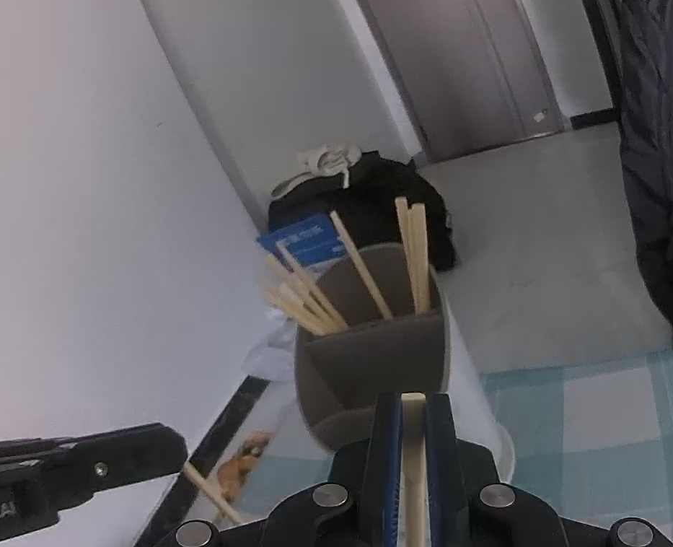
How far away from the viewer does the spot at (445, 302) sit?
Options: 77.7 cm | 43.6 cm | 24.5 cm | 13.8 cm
24.5 cm
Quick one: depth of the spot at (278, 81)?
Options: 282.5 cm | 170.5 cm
170.5 cm
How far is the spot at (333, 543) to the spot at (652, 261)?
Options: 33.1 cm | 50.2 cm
50.2 cm
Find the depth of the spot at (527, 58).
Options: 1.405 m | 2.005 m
2.005 m
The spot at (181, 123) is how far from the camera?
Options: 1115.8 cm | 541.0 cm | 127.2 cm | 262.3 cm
127.2 cm
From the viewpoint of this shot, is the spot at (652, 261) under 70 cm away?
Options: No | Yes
Yes
